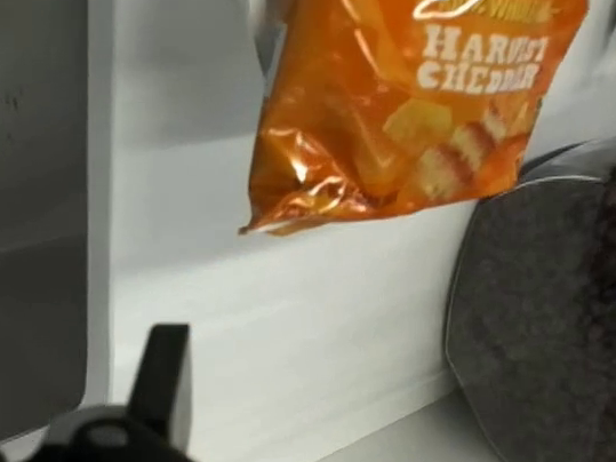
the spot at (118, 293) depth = 13 inches.
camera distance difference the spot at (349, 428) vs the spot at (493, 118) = 10 inches.
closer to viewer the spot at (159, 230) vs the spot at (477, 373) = The spot at (159, 230).
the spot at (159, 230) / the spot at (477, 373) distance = 10 inches.
